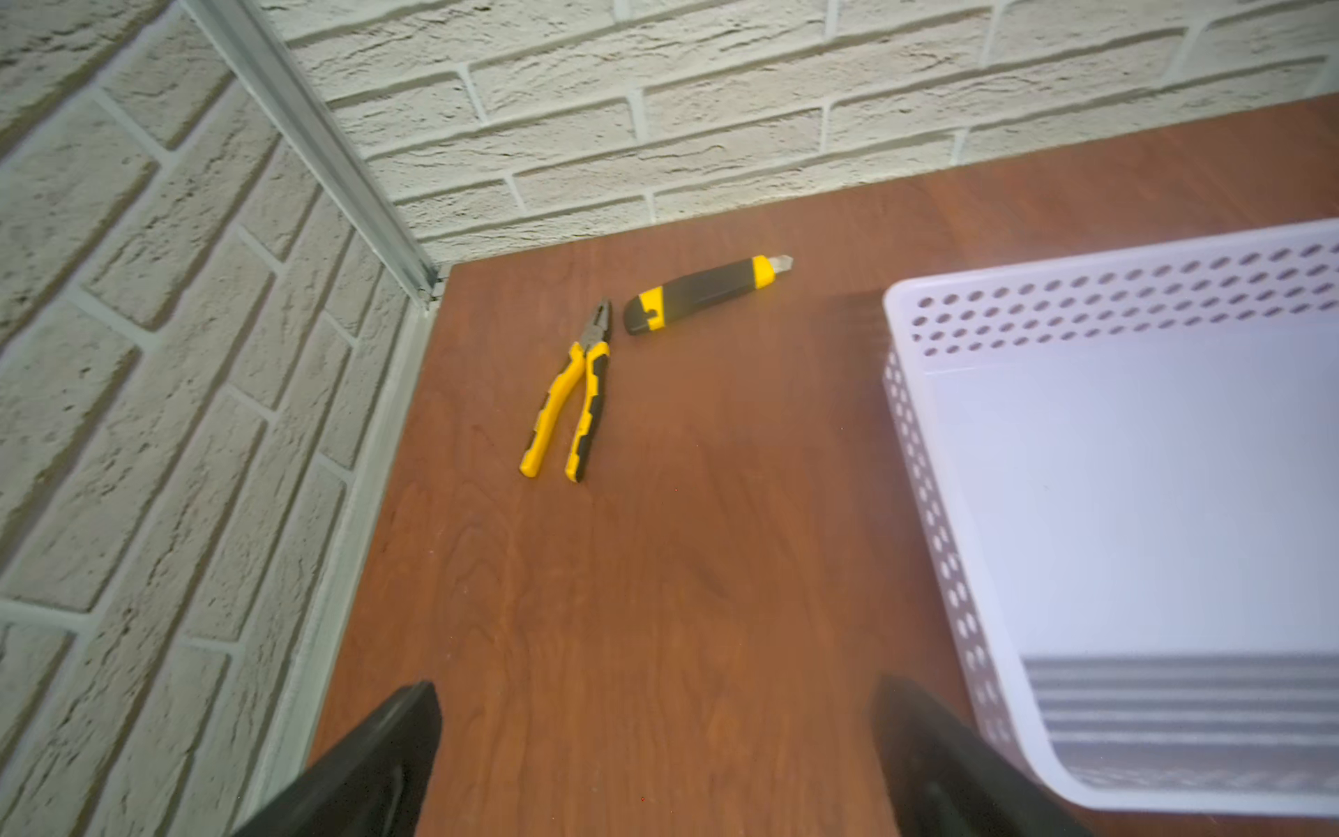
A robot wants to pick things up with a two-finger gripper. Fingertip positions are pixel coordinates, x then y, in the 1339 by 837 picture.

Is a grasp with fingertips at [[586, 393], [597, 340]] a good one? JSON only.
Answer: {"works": false, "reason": "too_narrow"}

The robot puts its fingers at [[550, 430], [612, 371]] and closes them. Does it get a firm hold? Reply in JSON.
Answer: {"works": false, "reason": "finger_hits_object"}

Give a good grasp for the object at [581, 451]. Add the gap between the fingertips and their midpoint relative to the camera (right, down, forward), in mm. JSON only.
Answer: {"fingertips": [[536, 405], [621, 412]], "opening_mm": 80, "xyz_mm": [-70, -16, 401]}

